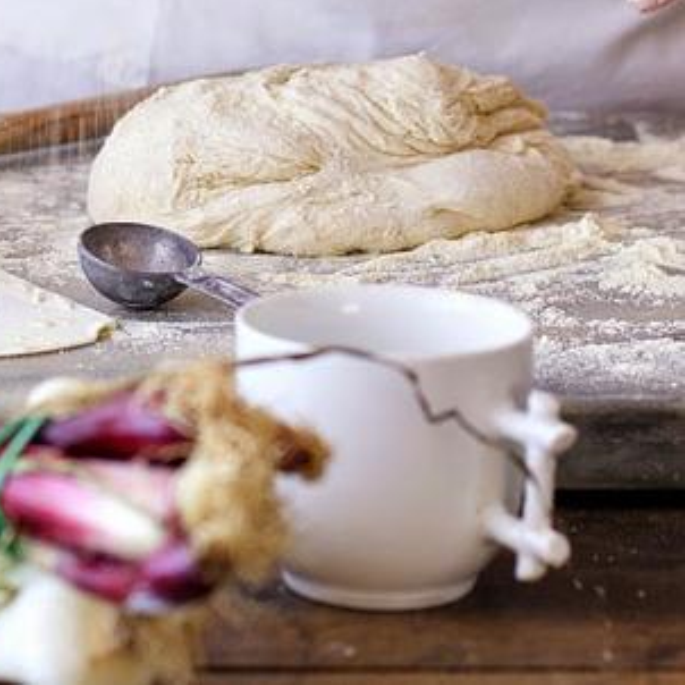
How wide is the white ceramic mug from the gripper's point of view?
[A] 7 centimeters [B] 3 centimeters [C] 9 centimeters [D] 5 centimeters
=> C
If you measured from the camera, would the ball of dough or the white ceramic mug be closer?
[A] the ball of dough [B] the white ceramic mug
=> B
How long is it, the ball of dough?
[A] 22 centimeters [B] 10 centimeters [C] 47 centimeters [D] 4 centimeters
=> A
Camera distance of the metal measuring scoop?
[A] 276 centimeters [B] 145 centimeters [C] 76 centimeters
=> B
